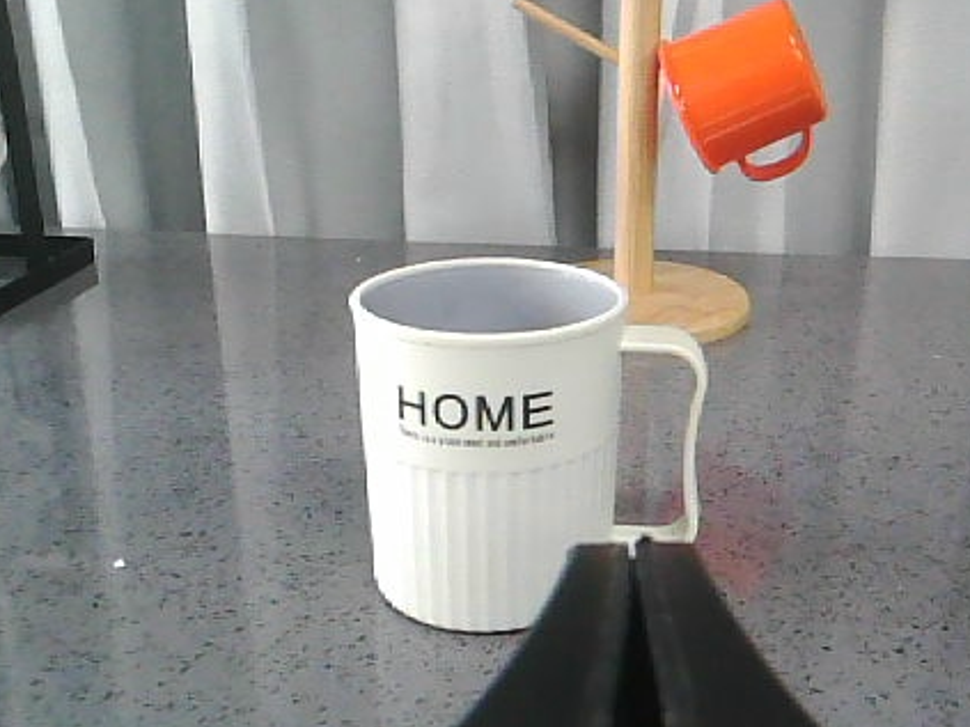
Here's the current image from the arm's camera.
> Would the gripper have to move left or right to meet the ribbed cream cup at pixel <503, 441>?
left
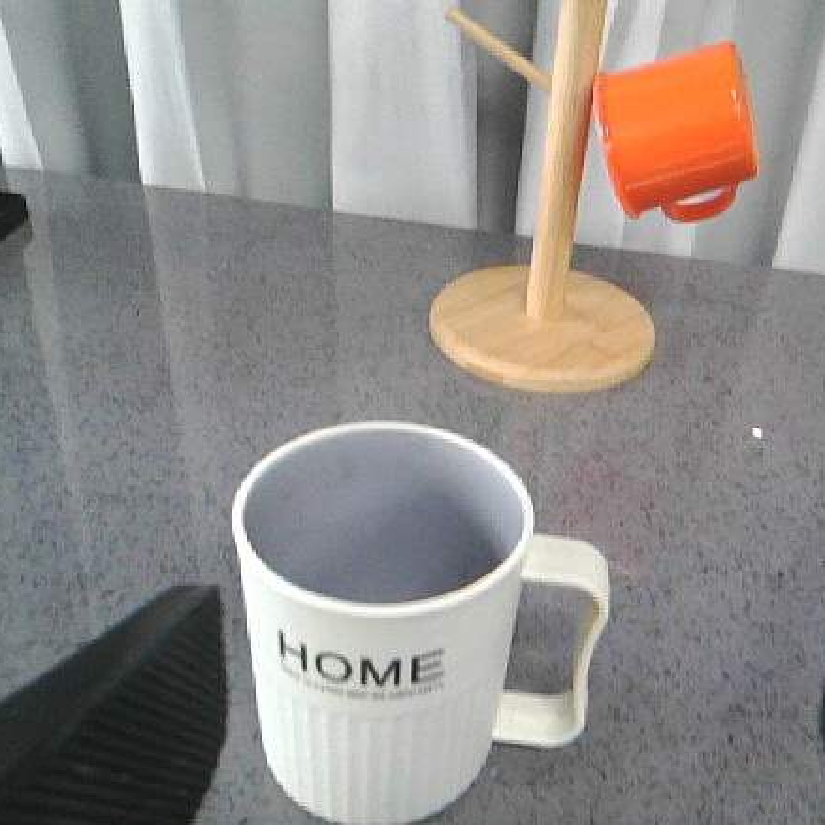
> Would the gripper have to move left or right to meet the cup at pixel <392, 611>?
left
